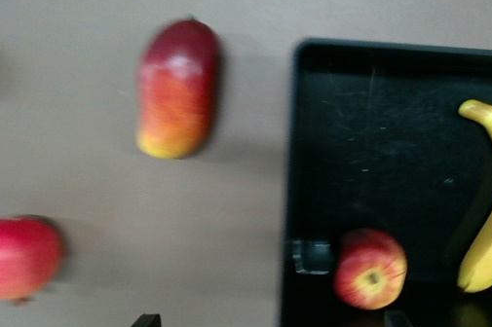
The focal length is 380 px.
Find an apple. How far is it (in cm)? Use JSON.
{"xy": [370, 269], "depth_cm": 33.6}
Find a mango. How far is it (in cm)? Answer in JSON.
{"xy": [177, 89], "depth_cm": 29.7}
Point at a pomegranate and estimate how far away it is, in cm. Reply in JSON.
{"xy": [18, 257], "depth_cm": 33.6}
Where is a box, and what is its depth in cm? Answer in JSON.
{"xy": [289, 185], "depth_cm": 28.5}
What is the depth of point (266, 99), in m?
0.354
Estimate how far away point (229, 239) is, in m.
0.394
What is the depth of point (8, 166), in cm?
37.1
